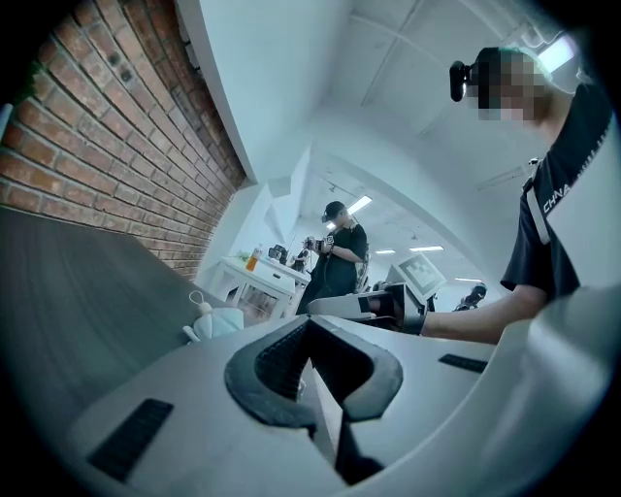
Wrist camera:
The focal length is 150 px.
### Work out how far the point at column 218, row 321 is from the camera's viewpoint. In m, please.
0.22 metres

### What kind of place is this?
It is an indoor room with white walls, ceiling lights and a brick wall on one side.

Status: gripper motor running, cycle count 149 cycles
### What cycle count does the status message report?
149 cycles

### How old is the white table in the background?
Can't tell from the photo.

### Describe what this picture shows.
A fisheye view past a gripper's dark jaws shows a person in a dark shirt with a device on their head at the right, another person standing by a white table farther back, and a brick wall on the left.

